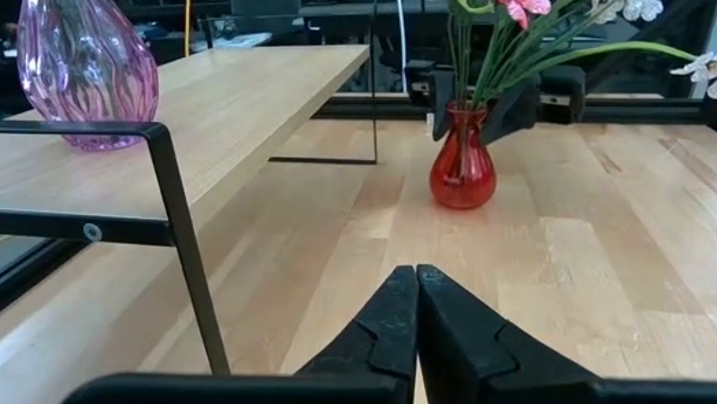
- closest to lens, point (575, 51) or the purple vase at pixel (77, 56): The purple vase at pixel (77, 56)
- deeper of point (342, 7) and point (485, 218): Point (342, 7)
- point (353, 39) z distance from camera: 43.1 in
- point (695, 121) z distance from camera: 26.0 in
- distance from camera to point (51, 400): 10.7 in
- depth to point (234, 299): 13.9 in
